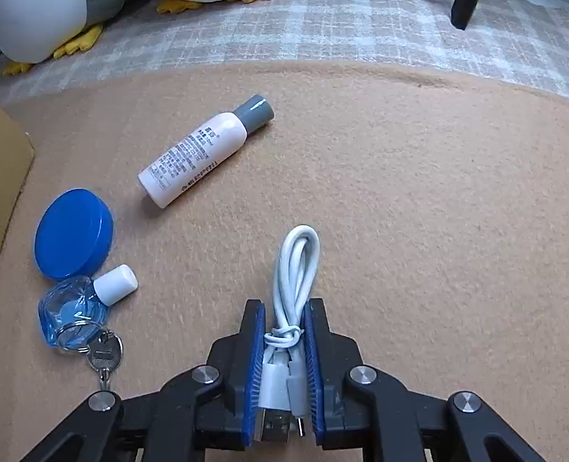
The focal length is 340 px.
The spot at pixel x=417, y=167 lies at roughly 6 inches from the camera.
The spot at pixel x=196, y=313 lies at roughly 5 inches from the camera.
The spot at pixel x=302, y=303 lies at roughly 5 inches from the camera.
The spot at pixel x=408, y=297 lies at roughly 5 inches from the camera.
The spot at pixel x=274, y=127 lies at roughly 7 inches from the camera.
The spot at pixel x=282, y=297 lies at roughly 5 inches from the camera.
